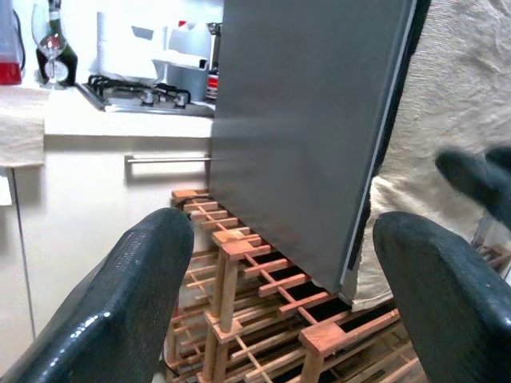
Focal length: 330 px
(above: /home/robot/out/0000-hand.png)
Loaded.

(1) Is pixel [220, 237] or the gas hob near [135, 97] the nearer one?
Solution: Looks like pixel [220, 237].
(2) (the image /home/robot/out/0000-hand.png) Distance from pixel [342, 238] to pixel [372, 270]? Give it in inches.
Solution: roughly 2.2in
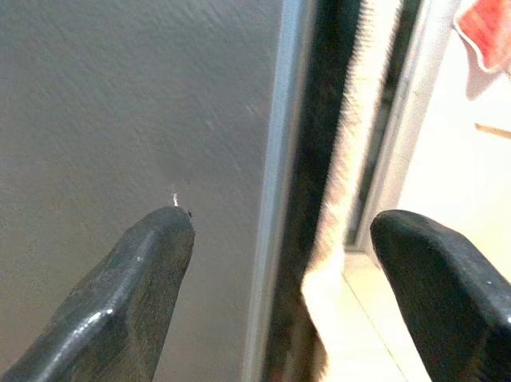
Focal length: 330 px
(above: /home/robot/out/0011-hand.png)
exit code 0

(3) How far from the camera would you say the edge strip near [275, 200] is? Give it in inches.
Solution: It's 5.2in away.
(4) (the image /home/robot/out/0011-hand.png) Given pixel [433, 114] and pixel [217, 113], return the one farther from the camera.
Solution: Pixel [433, 114] sits farther back.
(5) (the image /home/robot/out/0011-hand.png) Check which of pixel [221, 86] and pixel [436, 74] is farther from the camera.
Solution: Pixel [436, 74], by depth.
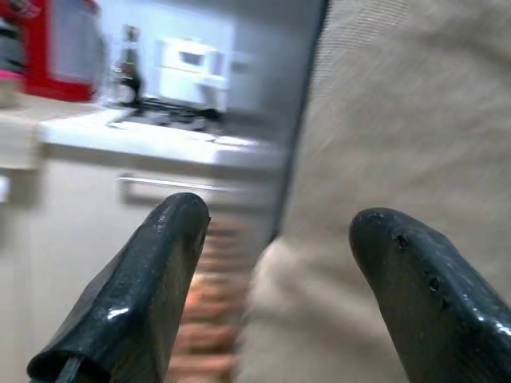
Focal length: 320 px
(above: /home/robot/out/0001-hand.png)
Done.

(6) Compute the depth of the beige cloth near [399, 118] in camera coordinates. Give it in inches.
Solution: Approximately 7.3in.
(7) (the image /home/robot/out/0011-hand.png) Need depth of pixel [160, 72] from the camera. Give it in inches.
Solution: About 4.3in.
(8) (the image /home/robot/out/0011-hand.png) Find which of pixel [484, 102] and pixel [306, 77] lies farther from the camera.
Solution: The farther one is pixel [484, 102].
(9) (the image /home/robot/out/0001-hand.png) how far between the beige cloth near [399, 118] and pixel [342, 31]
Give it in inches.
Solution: 2.4in or so.
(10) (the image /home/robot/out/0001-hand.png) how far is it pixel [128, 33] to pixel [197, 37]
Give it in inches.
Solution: 7.9in
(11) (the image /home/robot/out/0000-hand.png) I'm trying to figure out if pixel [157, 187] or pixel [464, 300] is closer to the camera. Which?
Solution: Pixel [464, 300] sits closer.
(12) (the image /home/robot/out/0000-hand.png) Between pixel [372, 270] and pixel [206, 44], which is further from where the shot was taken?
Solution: Pixel [206, 44] lies farther out.
